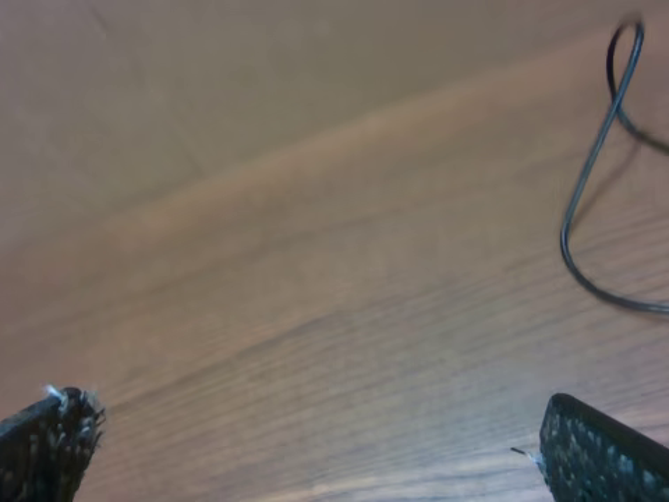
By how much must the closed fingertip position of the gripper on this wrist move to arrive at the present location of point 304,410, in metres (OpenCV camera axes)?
(-0.018, 0.071, 0.205)

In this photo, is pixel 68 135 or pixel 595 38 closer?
pixel 595 38

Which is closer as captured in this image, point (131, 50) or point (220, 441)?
point (220, 441)

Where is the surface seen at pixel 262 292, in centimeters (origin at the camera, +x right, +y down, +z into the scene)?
(-6.1, 3.5, 38.3)

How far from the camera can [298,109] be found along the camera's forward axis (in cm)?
50.0

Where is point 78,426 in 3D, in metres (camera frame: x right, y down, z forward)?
(-0.047, 0.032, 0.082)

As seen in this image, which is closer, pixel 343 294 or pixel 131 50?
pixel 343 294

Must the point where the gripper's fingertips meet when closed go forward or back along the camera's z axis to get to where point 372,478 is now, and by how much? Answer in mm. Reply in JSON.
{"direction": "forward", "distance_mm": 164}

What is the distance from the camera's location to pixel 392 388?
290mm

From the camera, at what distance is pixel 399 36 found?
1.495 feet

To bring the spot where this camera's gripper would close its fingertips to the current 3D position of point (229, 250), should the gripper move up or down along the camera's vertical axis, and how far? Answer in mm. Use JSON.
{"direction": "up", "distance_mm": 35}

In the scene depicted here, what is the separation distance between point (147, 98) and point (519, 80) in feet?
1.254

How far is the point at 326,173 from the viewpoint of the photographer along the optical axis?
45.8cm

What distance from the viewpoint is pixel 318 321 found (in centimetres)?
34.4

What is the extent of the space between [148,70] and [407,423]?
41.1cm

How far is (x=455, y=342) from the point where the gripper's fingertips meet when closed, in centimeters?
21.8

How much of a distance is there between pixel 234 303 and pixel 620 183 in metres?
0.313

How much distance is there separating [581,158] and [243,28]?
32.7 cm

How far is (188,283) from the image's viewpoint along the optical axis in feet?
1.384

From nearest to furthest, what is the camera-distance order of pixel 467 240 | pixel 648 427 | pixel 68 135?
pixel 648 427, pixel 467 240, pixel 68 135

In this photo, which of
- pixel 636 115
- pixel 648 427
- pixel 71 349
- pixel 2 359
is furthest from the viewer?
pixel 2 359

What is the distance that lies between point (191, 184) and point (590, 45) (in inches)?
17.66

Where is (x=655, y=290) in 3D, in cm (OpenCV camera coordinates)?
(19.2, 2.4, 27.3)

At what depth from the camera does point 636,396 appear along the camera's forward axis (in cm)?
24.1

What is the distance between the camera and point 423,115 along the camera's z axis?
46.7 cm

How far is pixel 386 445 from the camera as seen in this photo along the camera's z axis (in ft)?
0.878

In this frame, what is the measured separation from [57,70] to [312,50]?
0.841 ft
